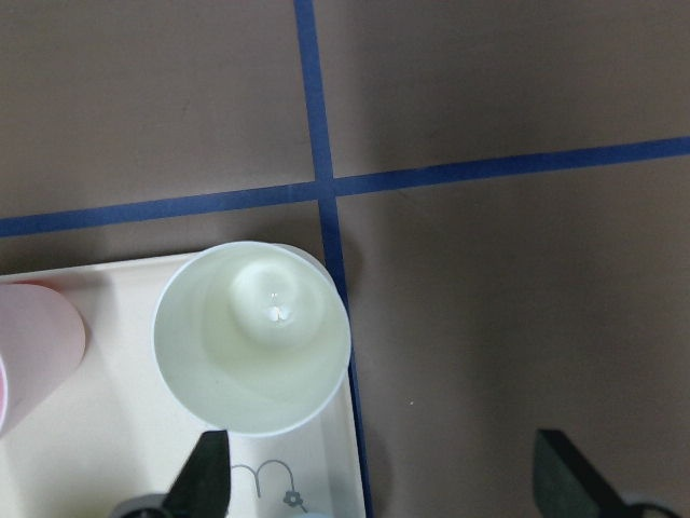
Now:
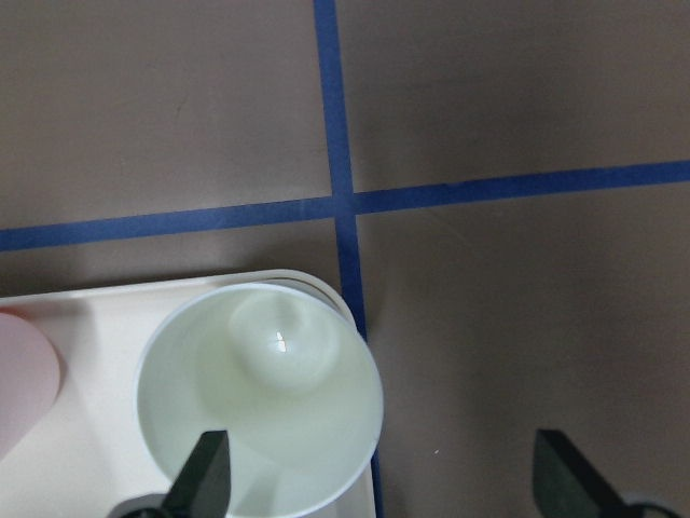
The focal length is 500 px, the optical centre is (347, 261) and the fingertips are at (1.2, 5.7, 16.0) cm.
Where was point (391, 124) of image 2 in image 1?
[366, 119]
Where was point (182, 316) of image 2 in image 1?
[188, 274]
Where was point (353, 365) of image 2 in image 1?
[334, 322]
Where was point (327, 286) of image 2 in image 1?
[312, 257]
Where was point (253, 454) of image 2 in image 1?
[249, 393]
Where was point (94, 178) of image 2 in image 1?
[113, 170]
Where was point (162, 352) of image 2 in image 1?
[172, 306]
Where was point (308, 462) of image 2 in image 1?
[294, 397]
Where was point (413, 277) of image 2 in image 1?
[387, 251]
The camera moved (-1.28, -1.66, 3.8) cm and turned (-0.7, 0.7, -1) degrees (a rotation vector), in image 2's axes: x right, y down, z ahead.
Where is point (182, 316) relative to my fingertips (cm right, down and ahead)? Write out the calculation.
In image 1: (188, 274)
Lens distortion: small
Corrected for the turn = (188, 274) rotated by (0.7, -0.7, 1) degrees = (181, 265)
Parallax in y = 265 - 316 = -51 px
Pixels from centre = 265 - 261 = 4 px
Depth = (focal length * move down - pixels from centre * move ahead) / parallax = (500 * (-1.66) - 4 * 3.8) / (-51) = (-830 - 15.2) / (-51) = -845.2 / (-51) = 16.6 cm
Right of the camera = (x - centre x) * depth / focal length = (182 - 347) * 16.6 / 500 = -5.5 cm
Down from the camera = (y - centre y) * depth / focal length = (316 - 261) * 16.6 / 500 = 1.8 cm
Offset = (right, down, depth) - fingertips = (-5.5, 1.8, 16.6) - (1.2, 5.7, 16.0) = (-6.7, -3.9, 0.6) cm
Would the fingertips close on that exact spot? no
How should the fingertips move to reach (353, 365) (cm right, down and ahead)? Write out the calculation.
In image 1: (334, 322)
Lens distortion: small
Corrected for the turn = (334, 322) rotated by (0.7, -0.7, 1) degrees = (327, 316)
Parallax in y = 316 - 365 = -49 px
Pixels from centre = 316 - 261 = 55 px
Depth = (focal length * move down - pixels from centre * move ahead) / parallax = (500 * (-1.66) - 55 * 3.8) / (-49) = (-830 - 209) / (-49) = -1039 / (-49) = 21.2 cm
Right of the camera = (x - centre x) * depth / focal length = (353 - 347) * 21.2 / 500 = 0.3 cm
Down from the camera = (y - centre y) * depth / focal length = (365 - 261) * 21.2 / 500 = 4.4 cm
Offset = (right, down, depth) - fingertips = (0.3, 4.4, 21.2) - (1.2, 5.7, 16.0) = (-0.9, -1.3, 5.2) cm
Would the fingertips close on that exact spot? no
